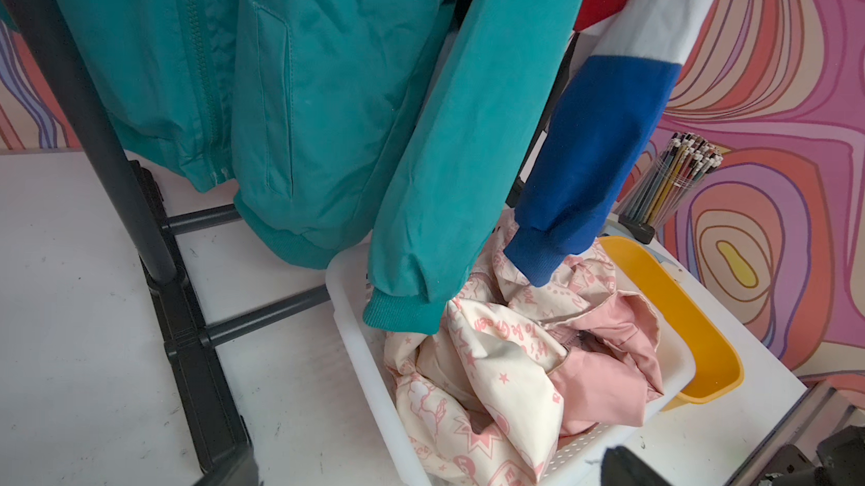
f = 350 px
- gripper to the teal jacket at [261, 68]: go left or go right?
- left
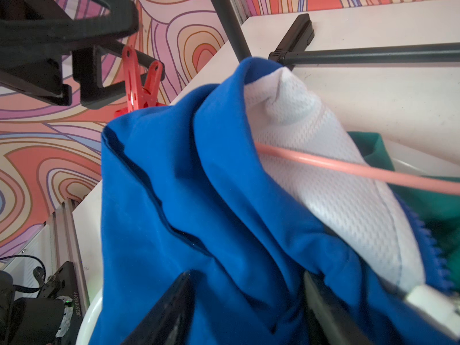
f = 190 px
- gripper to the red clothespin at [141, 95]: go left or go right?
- left
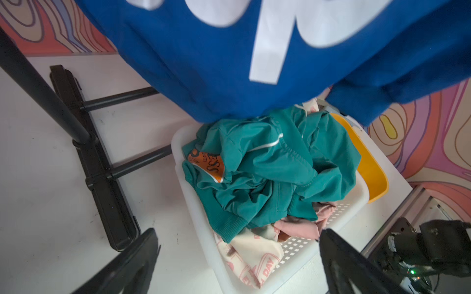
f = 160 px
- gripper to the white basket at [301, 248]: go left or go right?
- right
